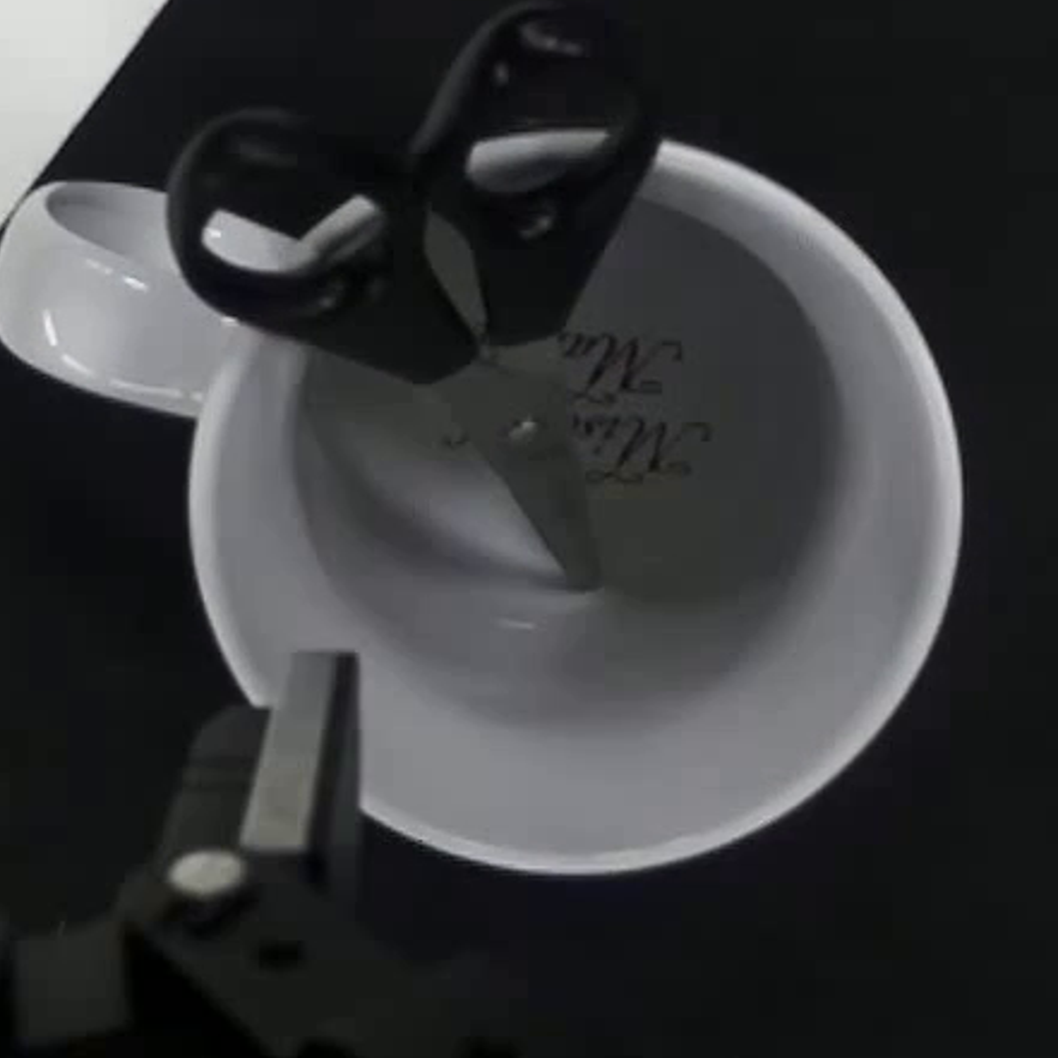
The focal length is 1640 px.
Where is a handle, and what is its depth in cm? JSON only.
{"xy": [356, 298], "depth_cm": 17.6}
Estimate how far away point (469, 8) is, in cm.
27.0
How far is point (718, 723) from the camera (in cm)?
22.5
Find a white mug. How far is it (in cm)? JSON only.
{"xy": [600, 725], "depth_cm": 23.6}
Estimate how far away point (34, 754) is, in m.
0.31
